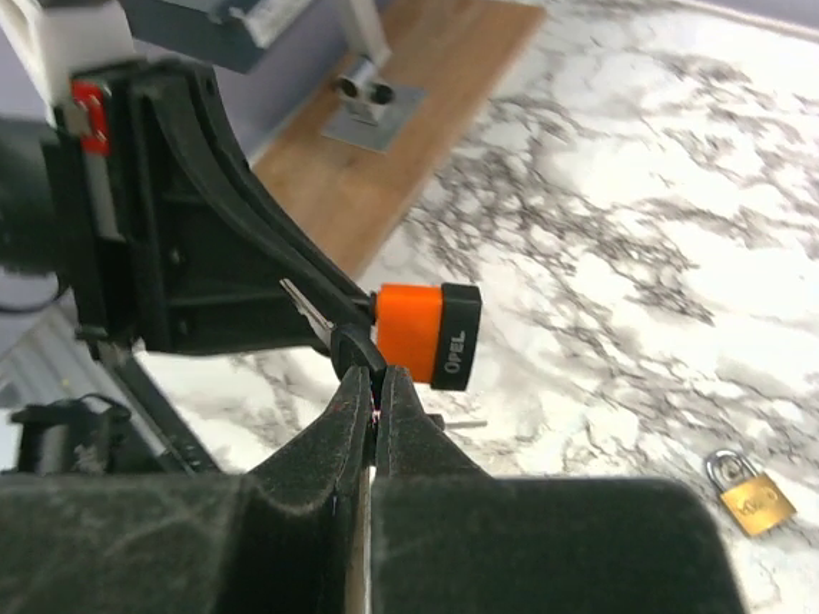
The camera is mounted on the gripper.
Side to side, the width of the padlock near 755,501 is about 3.5 cm.
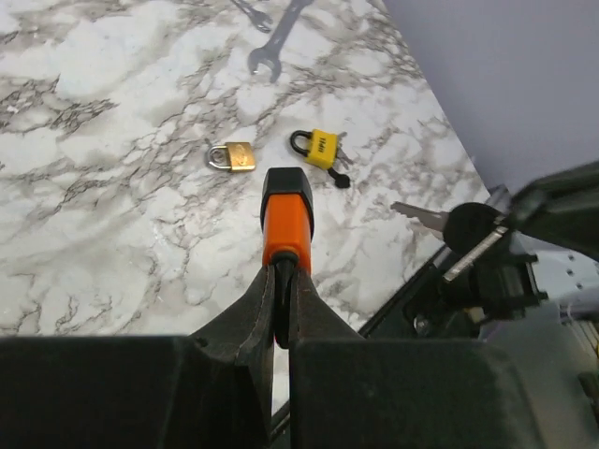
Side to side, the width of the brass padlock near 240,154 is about 3.6 cm.
